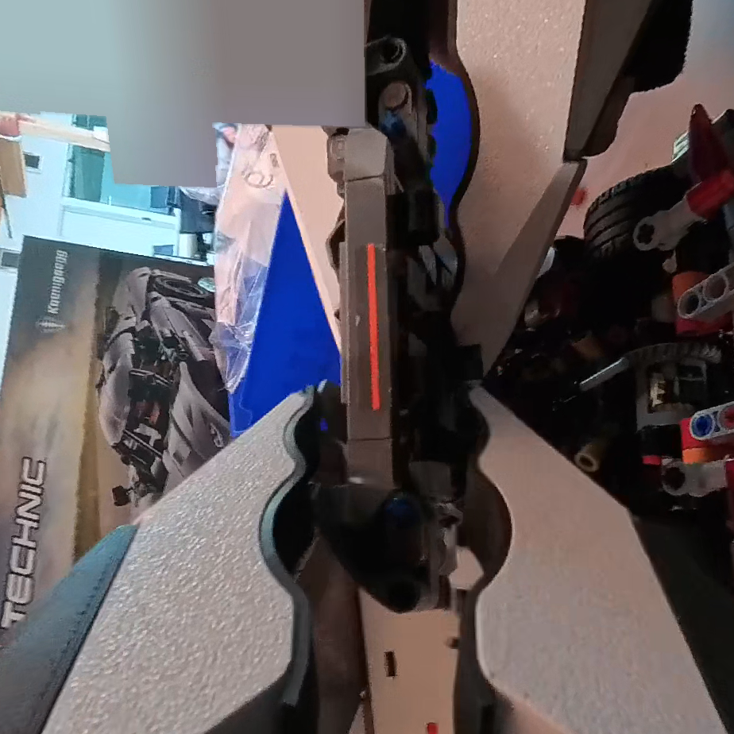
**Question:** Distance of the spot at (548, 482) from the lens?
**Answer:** 9.9 centimetres

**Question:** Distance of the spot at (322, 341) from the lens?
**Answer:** 42.4 centimetres

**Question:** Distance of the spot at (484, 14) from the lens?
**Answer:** 13.5 centimetres

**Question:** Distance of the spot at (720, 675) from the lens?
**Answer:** 6.5 centimetres

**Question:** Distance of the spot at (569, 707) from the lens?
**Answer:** 6.2 centimetres

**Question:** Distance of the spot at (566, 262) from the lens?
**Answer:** 19.8 centimetres

